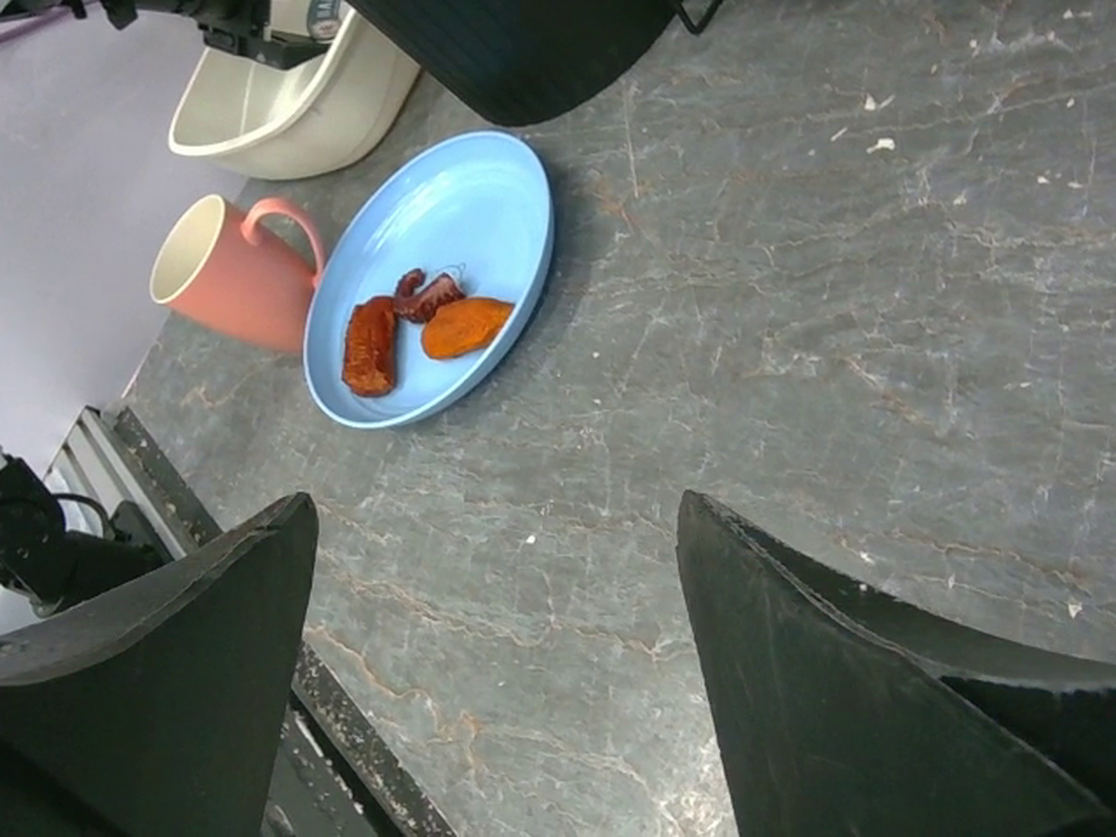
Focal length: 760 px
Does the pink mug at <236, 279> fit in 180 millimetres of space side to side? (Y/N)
Y
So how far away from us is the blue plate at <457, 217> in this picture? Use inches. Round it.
19 inches
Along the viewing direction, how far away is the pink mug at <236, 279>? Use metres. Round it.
0.48 metres
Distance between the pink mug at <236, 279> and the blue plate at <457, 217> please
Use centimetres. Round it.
15 centimetres
